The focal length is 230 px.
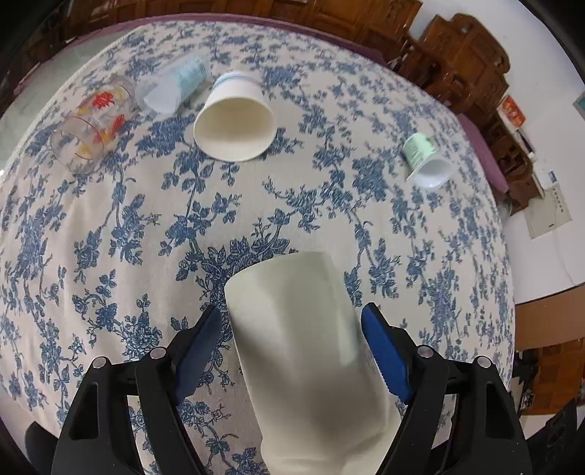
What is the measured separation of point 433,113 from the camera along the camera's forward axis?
0.416 m

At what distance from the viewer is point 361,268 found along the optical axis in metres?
0.201

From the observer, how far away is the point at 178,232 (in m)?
0.163

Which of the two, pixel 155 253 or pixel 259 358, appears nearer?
pixel 259 358

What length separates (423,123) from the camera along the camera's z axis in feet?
1.180

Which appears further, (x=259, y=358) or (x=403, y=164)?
(x=403, y=164)

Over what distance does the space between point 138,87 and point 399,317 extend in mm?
361

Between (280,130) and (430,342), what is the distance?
0.291 metres

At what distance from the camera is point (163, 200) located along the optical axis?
0.167 metres

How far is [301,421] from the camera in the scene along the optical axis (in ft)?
0.266

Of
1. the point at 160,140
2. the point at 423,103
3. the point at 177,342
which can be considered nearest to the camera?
the point at 177,342

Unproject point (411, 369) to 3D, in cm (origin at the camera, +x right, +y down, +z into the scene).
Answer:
(4.4, 4.5, 6.6)

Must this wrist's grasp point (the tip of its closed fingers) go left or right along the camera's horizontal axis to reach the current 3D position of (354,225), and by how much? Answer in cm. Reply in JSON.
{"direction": "right", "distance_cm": 6.1}

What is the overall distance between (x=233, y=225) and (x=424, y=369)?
0.534ft

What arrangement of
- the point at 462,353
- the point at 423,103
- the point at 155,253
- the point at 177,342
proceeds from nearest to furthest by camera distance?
the point at 177,342 → the point at 155,253 → the point at 462,353 → the point at 423,103

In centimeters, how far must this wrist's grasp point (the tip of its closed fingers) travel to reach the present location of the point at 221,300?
6.0

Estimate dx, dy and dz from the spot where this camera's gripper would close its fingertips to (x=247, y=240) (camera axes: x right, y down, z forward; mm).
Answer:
(-36, -41, 48)

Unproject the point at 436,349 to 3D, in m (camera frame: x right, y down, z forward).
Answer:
(0.167, 0.117, 0.201)

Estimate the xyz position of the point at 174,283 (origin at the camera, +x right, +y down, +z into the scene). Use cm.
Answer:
(-8.8, 2.7, 15.1)

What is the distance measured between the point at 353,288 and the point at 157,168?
0.211 m

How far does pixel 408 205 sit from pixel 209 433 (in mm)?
314

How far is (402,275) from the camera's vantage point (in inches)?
8.41

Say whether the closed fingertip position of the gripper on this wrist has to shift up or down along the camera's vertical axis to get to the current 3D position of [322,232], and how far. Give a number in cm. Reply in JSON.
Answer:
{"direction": "up", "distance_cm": 4.9}

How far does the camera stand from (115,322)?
12.5cm

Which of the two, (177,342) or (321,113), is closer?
(177,342)

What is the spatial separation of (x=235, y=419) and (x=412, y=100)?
0.647m

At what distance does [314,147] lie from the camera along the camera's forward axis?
232 millimetres
